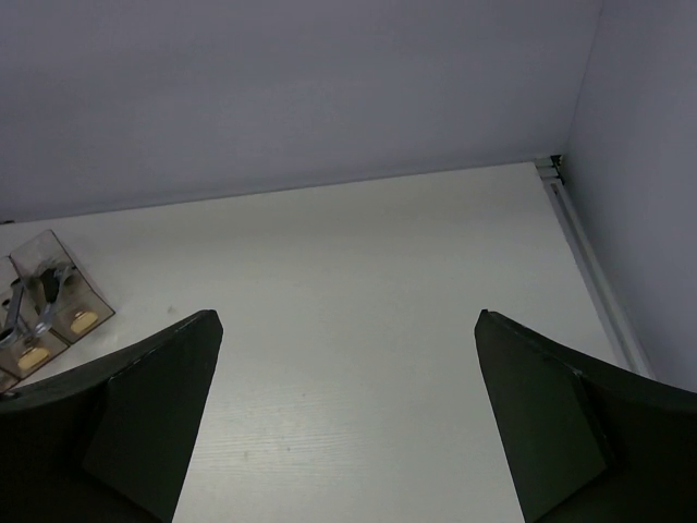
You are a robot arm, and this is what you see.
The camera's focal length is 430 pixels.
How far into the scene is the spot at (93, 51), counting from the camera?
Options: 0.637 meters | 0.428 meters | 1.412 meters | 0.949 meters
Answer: 0.637 meters
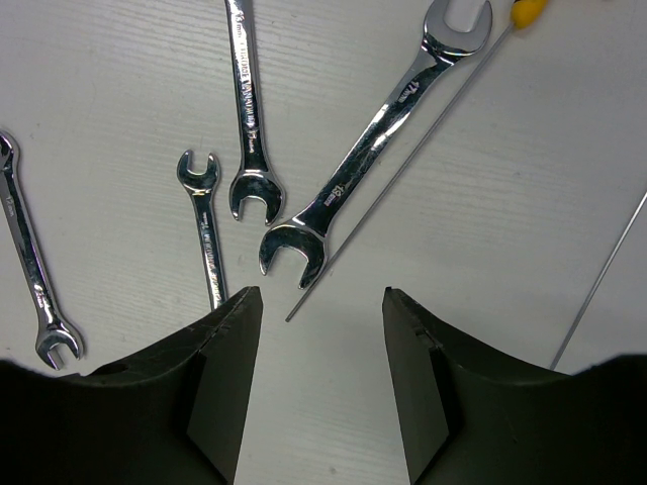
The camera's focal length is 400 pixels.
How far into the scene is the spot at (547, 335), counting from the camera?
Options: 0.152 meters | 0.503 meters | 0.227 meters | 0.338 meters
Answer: 0.227 meters
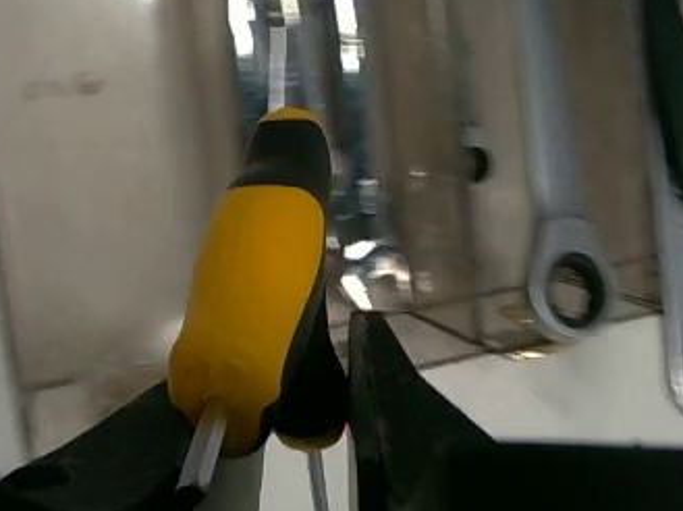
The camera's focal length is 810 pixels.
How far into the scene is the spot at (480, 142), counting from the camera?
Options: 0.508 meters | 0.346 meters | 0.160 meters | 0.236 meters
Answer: 0.346 meters
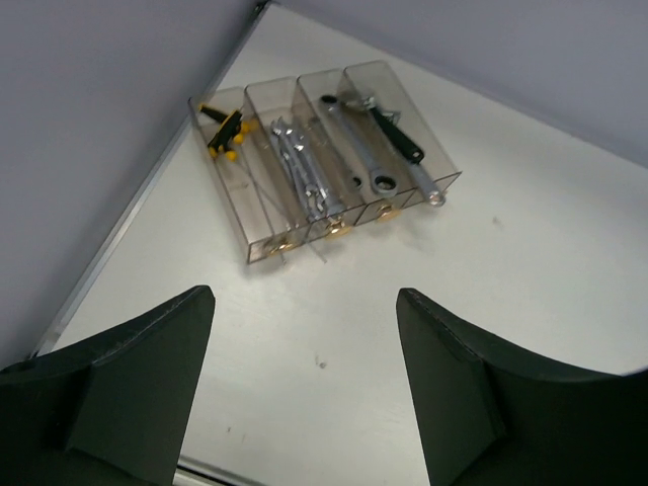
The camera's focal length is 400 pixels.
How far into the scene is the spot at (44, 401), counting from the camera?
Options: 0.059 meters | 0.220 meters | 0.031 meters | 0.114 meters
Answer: 0.059 meters
